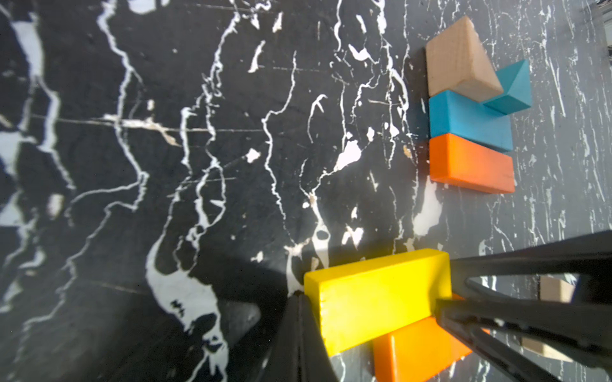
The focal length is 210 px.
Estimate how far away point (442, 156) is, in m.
0.14
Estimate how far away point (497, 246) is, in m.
0.18
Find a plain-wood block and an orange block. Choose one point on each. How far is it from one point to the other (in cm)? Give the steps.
Plain-wood block: at (460, 67), depth ≈ 14.1 cm
Orange block: at (466, 165), depth ≈ 14.6 cm
Difference in the image plane ≈ 6.1 cm
Depth difference = 14.6 − 14.1 = 0.5 cm
Straight-line distance = √(difference in the image plane² + depth difference²) = √(6.1² + 0.5²) = 6.1 cm
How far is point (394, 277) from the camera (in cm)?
9.3
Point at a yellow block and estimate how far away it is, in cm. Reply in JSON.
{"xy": [368, 297], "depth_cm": 8.7}
